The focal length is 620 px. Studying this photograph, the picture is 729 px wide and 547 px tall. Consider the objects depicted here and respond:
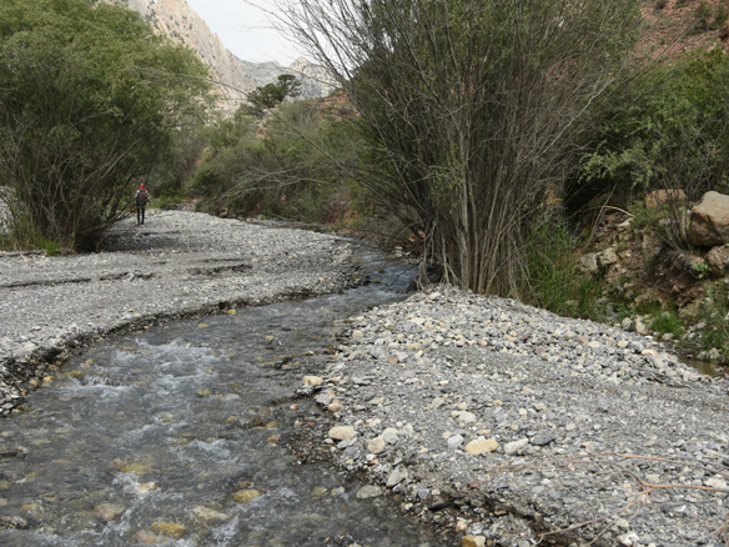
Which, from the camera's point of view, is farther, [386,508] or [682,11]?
[682,11]

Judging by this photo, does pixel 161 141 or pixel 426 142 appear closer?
pixel 426 142

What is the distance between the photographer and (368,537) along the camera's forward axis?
3525 millimetres

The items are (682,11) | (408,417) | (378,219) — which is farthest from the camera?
(378,219)

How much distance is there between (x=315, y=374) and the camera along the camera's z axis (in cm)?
635

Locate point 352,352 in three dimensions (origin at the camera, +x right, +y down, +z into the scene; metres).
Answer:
(-0.11, 0.86, 6.79)

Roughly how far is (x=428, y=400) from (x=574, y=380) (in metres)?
1.42

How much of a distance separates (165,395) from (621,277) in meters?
6.27

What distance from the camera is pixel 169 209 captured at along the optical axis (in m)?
34.3

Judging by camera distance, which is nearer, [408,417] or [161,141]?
[408,417]

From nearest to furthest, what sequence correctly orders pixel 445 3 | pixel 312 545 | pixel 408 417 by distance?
pixel 312 545 < pixel 408 417 < pixel 445 3

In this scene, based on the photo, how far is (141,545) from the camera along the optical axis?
11.5 ft

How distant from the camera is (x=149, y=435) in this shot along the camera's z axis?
495cm

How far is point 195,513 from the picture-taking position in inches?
150

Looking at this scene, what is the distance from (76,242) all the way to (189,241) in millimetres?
3267

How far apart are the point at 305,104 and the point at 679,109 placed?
18.9 feet

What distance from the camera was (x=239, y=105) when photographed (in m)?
11.8

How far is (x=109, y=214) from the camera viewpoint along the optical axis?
15783 mm

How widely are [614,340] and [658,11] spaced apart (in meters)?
5.59

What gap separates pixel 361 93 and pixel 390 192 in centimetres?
164

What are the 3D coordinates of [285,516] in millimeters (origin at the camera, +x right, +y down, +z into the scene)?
(-465, 1460, 3785)

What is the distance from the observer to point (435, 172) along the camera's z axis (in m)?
8.37

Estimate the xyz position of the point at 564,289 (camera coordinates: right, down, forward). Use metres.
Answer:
(2.87, 0.22, 8.65)
